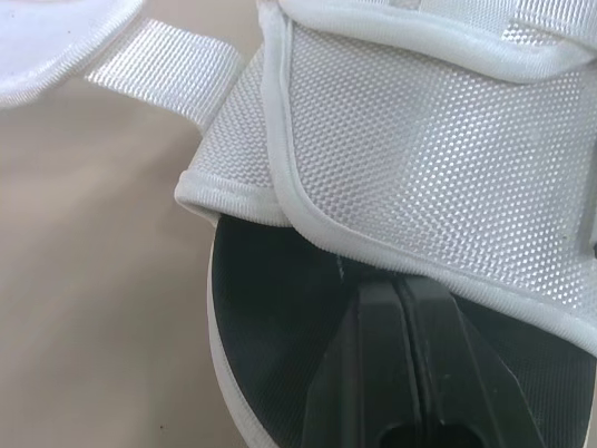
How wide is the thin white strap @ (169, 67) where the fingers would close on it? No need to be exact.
33 mm
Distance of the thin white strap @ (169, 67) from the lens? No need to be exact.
119 mm
